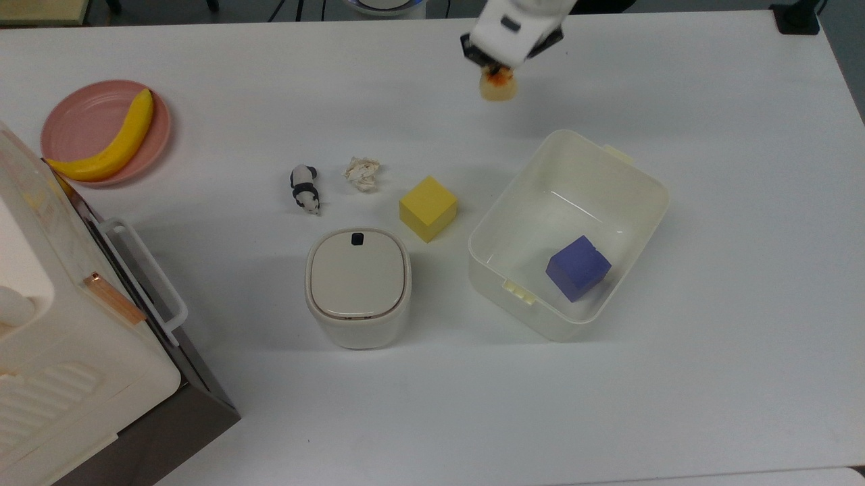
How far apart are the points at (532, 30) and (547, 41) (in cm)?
15.7
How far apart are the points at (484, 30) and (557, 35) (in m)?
0.171
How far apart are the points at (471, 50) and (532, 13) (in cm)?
13.6
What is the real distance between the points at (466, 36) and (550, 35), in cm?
10.8
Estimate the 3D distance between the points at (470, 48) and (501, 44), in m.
0.127
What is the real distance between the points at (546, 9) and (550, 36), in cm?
15.9
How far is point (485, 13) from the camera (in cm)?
61.2
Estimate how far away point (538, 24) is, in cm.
60.9
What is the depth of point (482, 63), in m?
0.773
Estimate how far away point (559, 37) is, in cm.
74.7
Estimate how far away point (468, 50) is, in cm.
73.1
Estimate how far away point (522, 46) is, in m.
0.613
